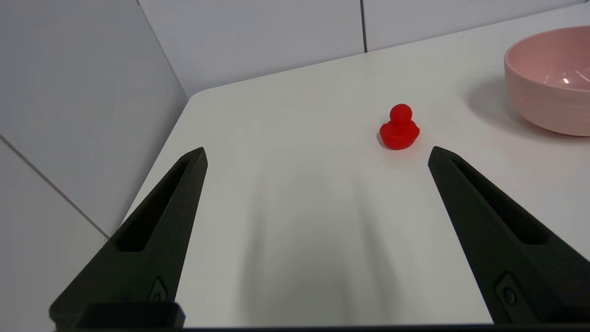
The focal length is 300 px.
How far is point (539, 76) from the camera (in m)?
0.349
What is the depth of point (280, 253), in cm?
28.0
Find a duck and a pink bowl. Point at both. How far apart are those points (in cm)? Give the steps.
Duck: at (398, 127), depth ≈ 34.2 cm
Pink bowl: at (548, 87), depth ≈ 26.1 cm
Gap in the image plane ≈ 11.0 cm
Depth gap = 34.2 − 26.1 = 8.1 cm
Total distance = √(gap in the image plane² + depth gap²) = √(11.0² + 8.1²) = 13.7 cm
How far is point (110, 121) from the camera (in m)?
0.391
